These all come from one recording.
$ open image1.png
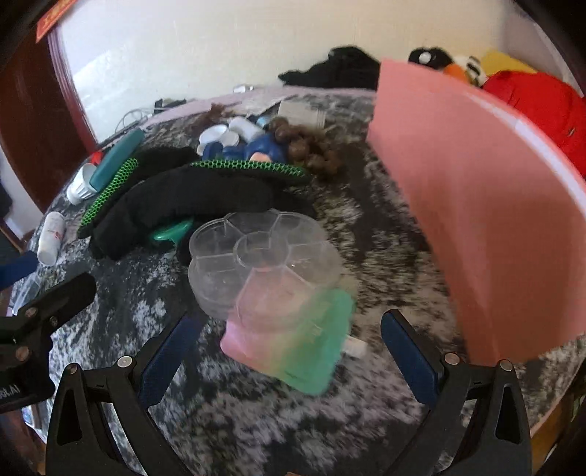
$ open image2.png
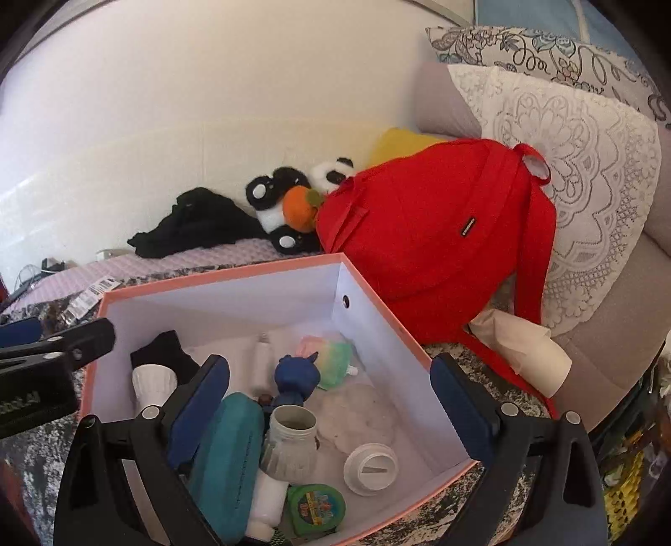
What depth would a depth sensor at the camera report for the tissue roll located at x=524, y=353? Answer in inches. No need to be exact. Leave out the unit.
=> 13
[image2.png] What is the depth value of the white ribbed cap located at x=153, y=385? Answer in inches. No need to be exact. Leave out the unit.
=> 9
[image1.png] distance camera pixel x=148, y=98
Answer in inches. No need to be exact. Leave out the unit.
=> 21
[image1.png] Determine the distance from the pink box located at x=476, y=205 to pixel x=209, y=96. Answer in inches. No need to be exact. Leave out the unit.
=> 30
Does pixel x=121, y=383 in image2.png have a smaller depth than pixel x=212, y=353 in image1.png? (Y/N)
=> N
